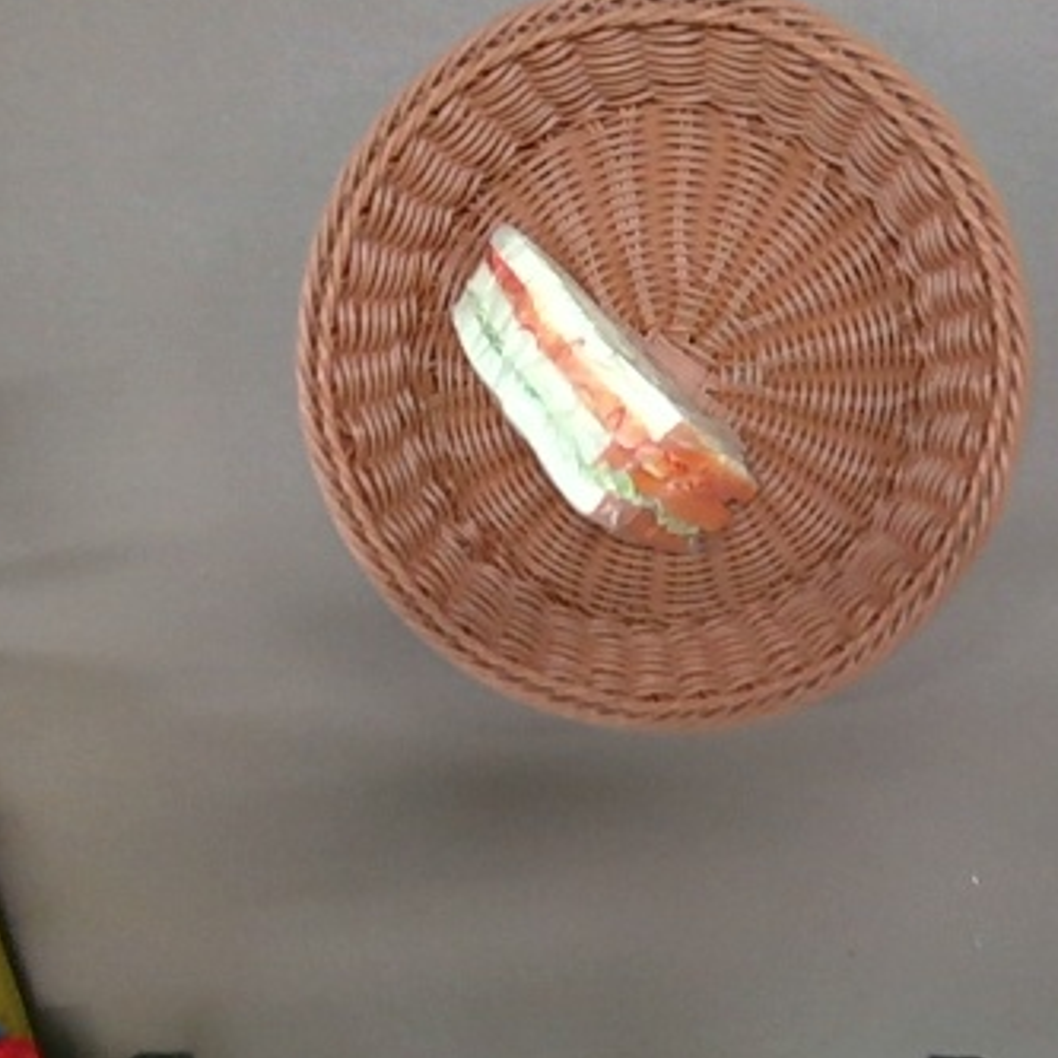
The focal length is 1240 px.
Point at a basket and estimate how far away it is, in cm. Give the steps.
Position in the image: (878, 189)
Opposite edges: (297, 352), (1027, 352)
Span in the image = 1027 - 297 = 730 px
Real span ≈ 29.3 cm
Distance = focal length × real span / span in the image = 1240 × 29.3 / 730 = 49.8 cm
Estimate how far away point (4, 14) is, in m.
0.508
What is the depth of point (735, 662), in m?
0.548
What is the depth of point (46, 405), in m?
0.555
